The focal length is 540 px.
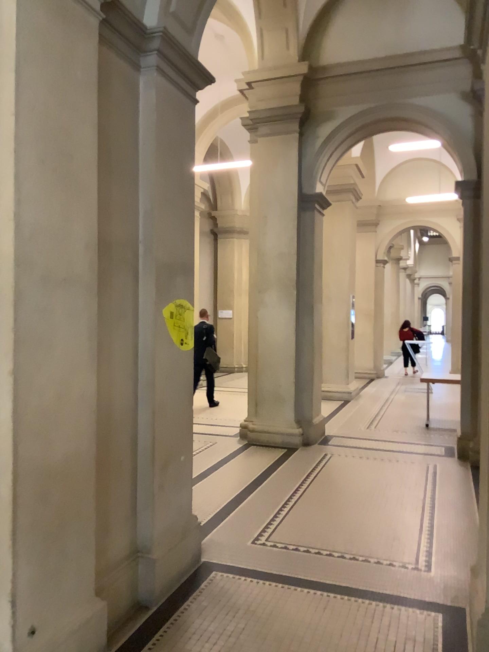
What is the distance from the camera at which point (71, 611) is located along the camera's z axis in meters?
2.36

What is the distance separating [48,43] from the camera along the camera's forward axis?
2.22 meters

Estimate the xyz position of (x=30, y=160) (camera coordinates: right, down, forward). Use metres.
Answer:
(-0.84, -0.62, 2.12)

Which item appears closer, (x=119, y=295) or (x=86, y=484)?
(x=86, y=484)

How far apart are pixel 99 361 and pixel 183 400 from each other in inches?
34.7

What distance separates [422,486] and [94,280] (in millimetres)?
3745

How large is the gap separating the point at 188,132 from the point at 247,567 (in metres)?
2.81

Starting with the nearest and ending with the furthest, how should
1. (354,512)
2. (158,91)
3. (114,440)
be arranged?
(114,440) < (158,91) < (354,512)

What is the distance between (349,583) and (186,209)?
2524mm

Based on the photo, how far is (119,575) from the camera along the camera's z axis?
2.92 meters

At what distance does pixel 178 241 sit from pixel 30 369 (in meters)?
1.49

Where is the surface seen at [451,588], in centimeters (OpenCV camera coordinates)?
(125, 163, 326)

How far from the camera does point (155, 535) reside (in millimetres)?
3135

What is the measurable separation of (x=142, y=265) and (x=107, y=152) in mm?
654

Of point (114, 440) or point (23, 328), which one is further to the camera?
point (114, 440)

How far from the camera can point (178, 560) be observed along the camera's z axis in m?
3.33

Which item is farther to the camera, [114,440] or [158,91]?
[158,91]

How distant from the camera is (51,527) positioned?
2.26m

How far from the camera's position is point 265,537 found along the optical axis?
3961 millimetres

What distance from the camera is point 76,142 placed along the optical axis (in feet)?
7.89

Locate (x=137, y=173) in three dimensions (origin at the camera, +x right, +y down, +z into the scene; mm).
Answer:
(-605, -833, 3086)

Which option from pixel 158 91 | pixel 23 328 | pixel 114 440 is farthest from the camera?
pixel 158 91

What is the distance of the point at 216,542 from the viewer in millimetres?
3863
